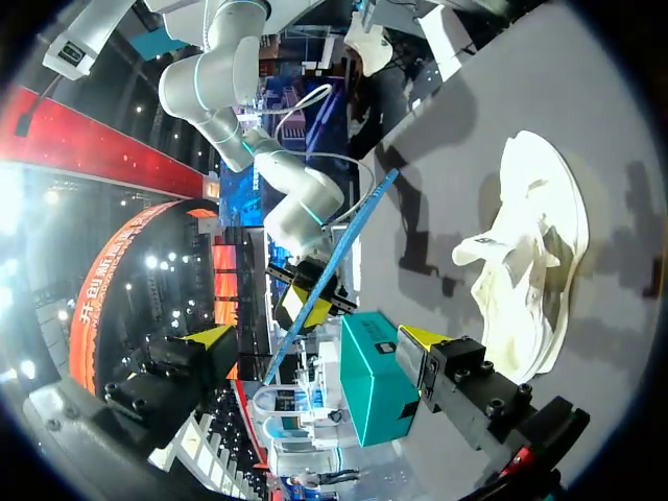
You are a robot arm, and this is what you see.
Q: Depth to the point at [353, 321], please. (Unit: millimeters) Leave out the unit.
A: 698
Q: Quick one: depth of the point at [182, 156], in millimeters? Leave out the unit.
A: 4816
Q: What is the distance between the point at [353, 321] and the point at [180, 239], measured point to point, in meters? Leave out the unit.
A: 6.086
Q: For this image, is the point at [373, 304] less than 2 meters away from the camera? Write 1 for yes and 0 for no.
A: 1
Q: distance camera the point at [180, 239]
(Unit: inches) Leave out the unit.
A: 202.0
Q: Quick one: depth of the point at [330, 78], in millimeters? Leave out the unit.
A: 2388
